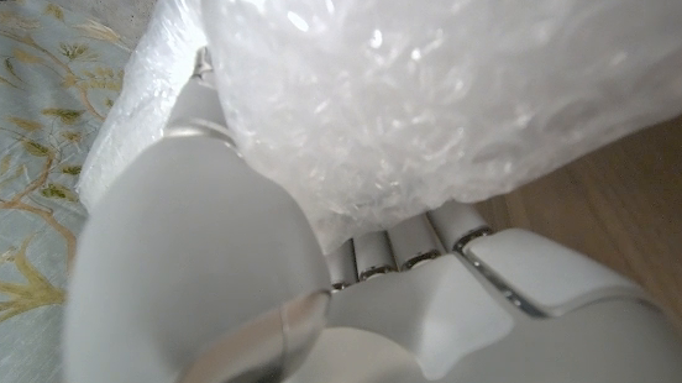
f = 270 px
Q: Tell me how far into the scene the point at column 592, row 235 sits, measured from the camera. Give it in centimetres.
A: Approx. 15.0 cm
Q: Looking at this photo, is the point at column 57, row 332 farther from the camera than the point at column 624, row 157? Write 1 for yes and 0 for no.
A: 1
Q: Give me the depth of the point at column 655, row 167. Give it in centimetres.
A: Approx. 13.9 cm
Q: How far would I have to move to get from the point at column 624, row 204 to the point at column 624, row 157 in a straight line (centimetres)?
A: Approx. 2.8 cm
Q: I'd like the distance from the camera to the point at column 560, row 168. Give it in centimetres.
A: Approx. 18.9 cm
